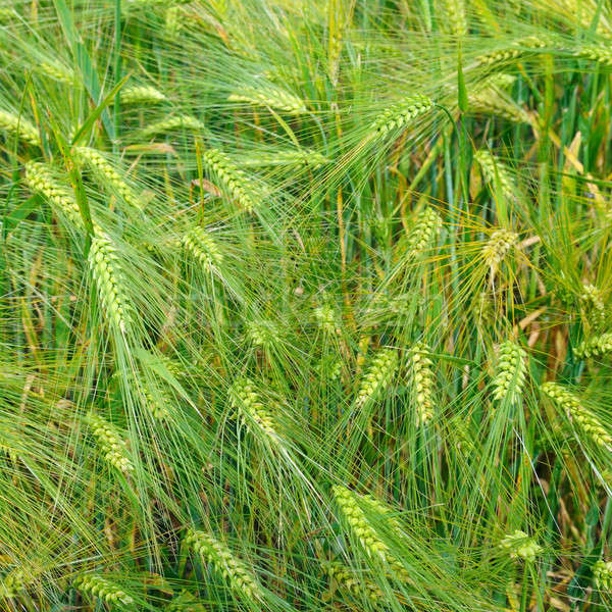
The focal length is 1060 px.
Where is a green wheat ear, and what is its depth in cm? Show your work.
Pixel: (224, 564)
Endpoints: (189, 530), (263, 599)
Span in pixels = sqrt((263 - 189)^2 + (599 - 530)^2) = 101 px
Physical span ≈ 7.8 cm
Distance from the camera = focal length * physical span / span in pixels = 1060 * 7.8 / 101 = 81.9 cm
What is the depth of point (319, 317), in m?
0.873
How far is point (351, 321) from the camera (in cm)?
90.9
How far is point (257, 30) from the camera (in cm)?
106.6
